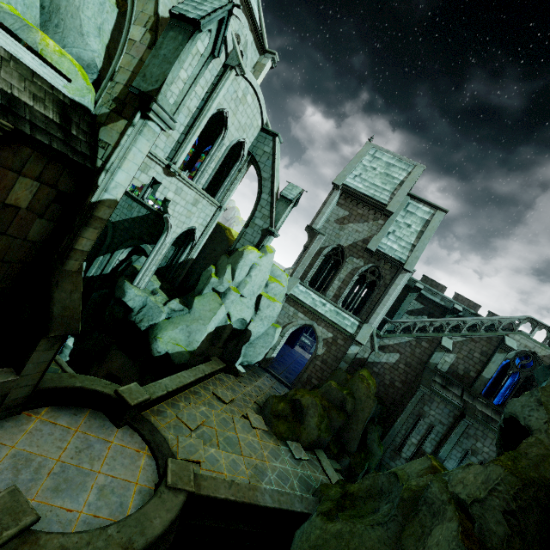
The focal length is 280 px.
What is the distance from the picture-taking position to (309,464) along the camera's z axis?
14.0 metres

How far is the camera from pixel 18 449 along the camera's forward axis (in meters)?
7.34

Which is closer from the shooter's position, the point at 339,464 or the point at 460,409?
the point at 339,464

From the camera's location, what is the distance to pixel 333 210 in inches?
910

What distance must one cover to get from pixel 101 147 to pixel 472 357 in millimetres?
24610

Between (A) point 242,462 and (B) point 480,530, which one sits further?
(A) point 242,462

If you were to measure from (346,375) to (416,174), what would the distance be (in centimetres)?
1726

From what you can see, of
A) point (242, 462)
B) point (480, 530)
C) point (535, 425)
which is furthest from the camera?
point (242, 462)

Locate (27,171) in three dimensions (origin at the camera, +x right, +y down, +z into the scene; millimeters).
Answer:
(-5777, -2421, 6430)

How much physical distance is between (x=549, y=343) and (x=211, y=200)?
89.5 ft

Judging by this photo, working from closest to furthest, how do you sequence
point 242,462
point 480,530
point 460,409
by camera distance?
1. point 480,530
2. point 242,462
3. point 460,409

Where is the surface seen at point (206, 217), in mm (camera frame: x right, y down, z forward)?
(-4833, -4043, 19453)

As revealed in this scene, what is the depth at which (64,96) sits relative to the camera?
22.9 feet

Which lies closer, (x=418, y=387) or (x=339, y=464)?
(x=339, y=464)

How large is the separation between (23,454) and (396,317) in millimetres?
23634

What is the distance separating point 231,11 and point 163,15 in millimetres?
2018

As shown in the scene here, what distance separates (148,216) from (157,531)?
19.6 m

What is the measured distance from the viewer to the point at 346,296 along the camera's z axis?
105 feet

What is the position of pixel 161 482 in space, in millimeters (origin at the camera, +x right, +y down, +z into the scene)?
(-3231, 5934, 7863)

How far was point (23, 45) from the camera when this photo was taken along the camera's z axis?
6.14 meters

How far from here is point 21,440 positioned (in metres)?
7.56

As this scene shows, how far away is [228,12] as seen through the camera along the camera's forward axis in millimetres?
7438

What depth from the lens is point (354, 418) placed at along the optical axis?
1725 centimetres
